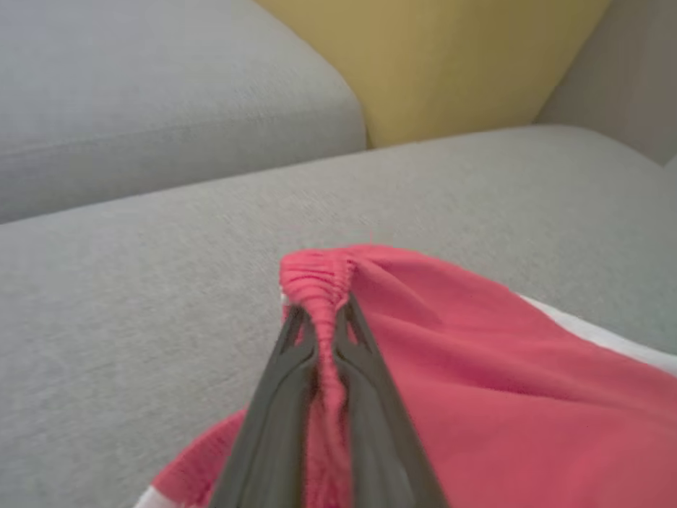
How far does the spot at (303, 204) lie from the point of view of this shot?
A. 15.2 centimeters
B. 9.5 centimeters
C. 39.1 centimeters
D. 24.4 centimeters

D. 24.4 centimeters

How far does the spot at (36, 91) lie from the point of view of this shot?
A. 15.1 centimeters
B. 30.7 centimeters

B. 30.7 centimeters

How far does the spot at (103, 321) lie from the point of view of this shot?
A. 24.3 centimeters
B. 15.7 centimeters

B. 15.7 centimeters

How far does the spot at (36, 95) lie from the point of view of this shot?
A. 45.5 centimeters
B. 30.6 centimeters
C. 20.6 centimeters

B. 30.6 centimeters

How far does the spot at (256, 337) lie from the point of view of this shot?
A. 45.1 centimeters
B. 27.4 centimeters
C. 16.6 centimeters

C. 16.6 centimeters

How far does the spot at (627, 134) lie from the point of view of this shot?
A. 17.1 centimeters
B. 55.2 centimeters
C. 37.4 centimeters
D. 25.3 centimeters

B. 55.2 centimeters

